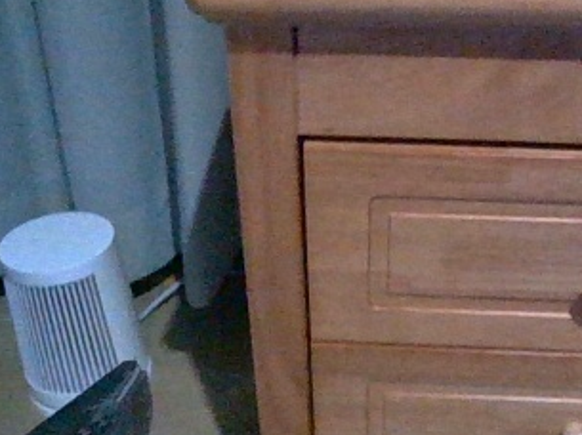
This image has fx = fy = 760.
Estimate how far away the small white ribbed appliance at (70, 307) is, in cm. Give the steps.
Physical size: about 11.4 cm
Opposite edges: (13, 323), (129, 292)
Size in the image = sqrt((129 - 13)^2 + (323 - 292)^2) = 120 px
Distance = focal length * physical size / size in the image = 760 * 11.4 / 120 = 72.2 cm
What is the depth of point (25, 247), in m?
0.722
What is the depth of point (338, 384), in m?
0.518
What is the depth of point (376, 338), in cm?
49.4
